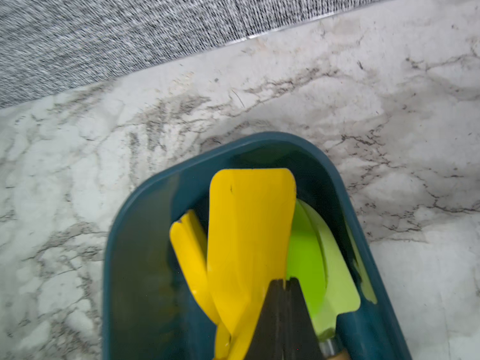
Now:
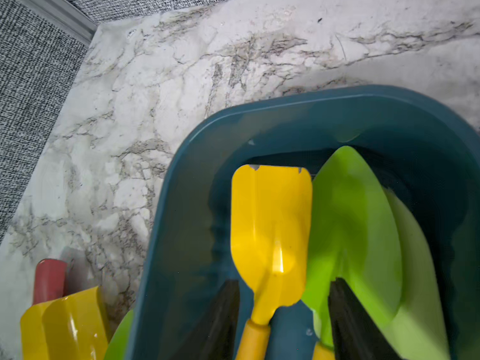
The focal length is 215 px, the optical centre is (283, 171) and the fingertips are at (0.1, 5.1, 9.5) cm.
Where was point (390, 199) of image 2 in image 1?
[305, 208]
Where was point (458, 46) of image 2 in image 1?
[315, 84]
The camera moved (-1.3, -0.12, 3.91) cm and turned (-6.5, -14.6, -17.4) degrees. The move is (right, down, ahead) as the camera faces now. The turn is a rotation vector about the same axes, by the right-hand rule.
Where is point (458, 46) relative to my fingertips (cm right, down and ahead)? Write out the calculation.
Match in image 1: (315, 84)
Lens distortion: small, but non-square pixels can throw off triangulation
Estimated depth ≈ 15.3 cm
Right of the camera ≈ 12.6 cm
Down from the camera ≈ -8.3 cm
Offset = (right, down, depth) - fingertips = (12.6, -8.3, 15.3) - (0.1, 5.1, 9.5) = (12.5, -13.4, 5.8) cm
If I closed now, would that point be between the fingertips? no
